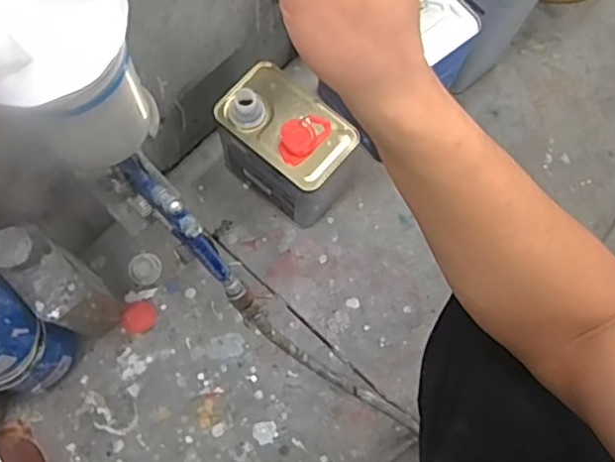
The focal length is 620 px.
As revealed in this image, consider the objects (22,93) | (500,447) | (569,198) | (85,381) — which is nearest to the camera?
(22,93)

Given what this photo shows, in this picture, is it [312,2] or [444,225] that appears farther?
[444,225]

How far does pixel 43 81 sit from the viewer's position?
39.1 cm

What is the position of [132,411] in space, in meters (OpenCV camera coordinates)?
(-0.236, 0.243, 0.829)

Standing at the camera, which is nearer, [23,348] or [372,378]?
[23,348]

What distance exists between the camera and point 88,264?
34.28 inches

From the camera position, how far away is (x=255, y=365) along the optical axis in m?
0.854

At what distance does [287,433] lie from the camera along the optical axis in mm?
828

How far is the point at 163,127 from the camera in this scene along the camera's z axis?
857 mm

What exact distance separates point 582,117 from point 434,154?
2.610 ft

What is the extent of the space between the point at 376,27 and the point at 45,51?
0.834 ft

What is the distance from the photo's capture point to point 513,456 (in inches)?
17.95

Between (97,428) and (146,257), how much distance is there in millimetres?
239

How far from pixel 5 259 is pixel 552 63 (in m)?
0.869

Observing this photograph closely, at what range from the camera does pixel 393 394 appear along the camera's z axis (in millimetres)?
854

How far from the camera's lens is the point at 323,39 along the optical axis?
0.264 meters

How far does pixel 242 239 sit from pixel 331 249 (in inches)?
5.18

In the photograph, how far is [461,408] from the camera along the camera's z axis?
477mm

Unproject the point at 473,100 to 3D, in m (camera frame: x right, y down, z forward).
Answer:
(0.271, -0.212, 1.007)

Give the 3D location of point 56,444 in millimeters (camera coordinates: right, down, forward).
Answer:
(-332, 283, 816)

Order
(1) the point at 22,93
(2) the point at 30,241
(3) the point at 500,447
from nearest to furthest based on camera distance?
(1) the point at 22,93 → (3) the point at 500,447 → (2) the point at 30,241

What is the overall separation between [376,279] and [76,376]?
43.9cm
